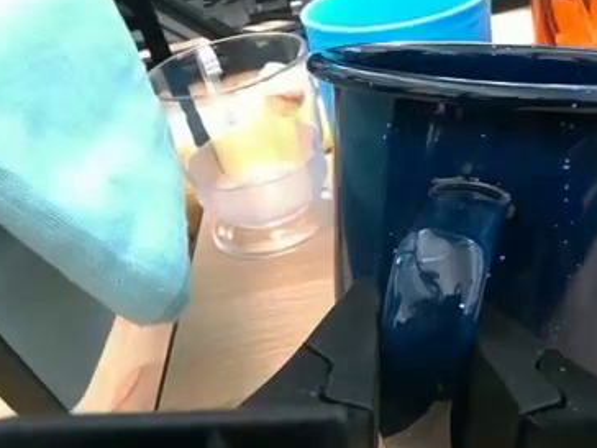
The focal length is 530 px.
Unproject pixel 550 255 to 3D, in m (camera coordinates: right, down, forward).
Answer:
(0.047, 0.006, 0.094)

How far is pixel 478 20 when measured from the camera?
0.215 m

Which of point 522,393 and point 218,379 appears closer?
point 522,393

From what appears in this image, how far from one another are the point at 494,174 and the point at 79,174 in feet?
0.295

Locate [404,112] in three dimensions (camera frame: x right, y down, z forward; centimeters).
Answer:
(2.0, -2.1, 9.5)

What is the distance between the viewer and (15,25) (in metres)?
0.137

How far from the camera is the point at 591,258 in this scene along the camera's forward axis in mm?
95

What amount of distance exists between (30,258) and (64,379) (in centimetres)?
3.3

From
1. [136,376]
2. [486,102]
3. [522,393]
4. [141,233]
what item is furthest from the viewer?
[136,376]

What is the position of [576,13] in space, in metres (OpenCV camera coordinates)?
(0.122, -0.092, 0.216)

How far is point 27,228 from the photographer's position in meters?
0.111

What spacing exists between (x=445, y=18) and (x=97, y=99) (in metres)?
0.135

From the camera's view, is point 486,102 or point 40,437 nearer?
point 40,437

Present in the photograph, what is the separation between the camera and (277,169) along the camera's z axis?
246 mm

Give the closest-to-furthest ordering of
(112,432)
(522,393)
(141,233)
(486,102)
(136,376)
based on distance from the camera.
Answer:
(112,432), (522,393), (486,102), (141,233), (136,376)

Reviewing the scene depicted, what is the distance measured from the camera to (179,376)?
0.217 m

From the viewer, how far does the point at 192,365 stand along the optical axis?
21.9cm

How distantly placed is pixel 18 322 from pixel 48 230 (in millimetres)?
37

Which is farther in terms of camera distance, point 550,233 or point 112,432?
point 550,233

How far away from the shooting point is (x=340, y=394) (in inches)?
2.42

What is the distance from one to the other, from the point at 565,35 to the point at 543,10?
1.6 cm

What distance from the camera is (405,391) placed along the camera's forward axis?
0.083 m
